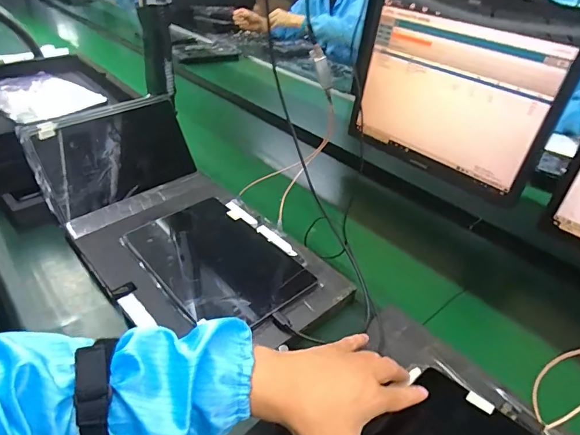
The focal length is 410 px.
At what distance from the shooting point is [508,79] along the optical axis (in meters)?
0.659

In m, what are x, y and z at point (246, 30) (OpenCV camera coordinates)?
(-0.184, -0.776, 1.681)

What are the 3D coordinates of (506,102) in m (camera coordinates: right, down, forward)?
(0.340, -0.183, 0.663)

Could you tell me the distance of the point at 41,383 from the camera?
0.946ft

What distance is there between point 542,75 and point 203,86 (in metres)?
0.832

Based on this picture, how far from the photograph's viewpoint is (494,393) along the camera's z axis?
1.511 ft

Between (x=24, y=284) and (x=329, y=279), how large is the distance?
417 millimetres

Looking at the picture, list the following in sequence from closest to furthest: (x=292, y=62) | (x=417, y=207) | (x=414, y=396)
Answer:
(x=414, y=396) < (x=417, y=207) < (x=292, y=62)

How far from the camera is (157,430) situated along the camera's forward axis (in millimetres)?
300

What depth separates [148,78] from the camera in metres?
0.859

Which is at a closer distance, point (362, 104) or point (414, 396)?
point (414, 396)

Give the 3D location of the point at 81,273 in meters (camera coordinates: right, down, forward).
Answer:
(-0.296, 0.080, 0.571)

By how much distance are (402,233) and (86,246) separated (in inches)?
22.56

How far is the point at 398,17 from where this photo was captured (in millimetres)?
734

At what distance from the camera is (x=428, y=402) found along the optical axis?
1.438 feet

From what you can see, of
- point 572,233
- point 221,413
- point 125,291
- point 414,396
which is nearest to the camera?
point 221,413

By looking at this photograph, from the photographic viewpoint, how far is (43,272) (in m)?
0.573

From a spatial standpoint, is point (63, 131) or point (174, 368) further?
point (63, 131)

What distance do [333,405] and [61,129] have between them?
1.890 feet

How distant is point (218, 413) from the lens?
32.1 cm

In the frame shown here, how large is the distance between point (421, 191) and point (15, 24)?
2.934ft

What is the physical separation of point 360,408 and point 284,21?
1.555m

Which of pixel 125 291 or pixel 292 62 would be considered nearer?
pixel 125 291
